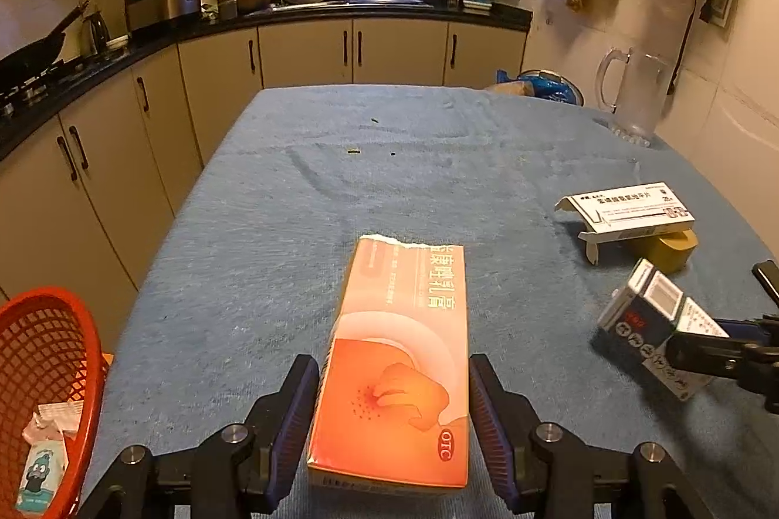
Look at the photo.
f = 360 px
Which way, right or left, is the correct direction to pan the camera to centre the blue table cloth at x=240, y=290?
left
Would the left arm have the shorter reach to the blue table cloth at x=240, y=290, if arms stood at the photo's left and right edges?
yes
